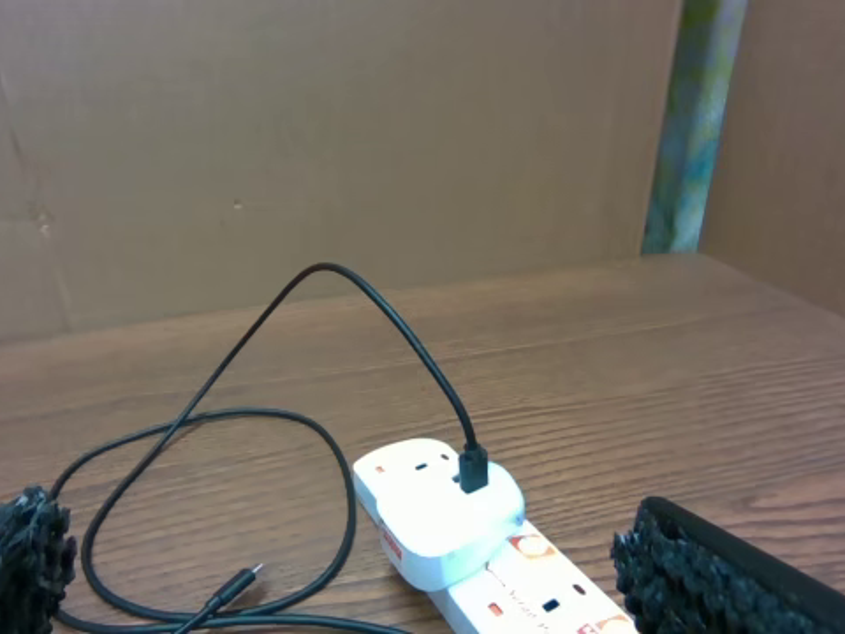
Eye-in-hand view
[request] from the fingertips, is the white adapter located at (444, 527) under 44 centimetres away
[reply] yes
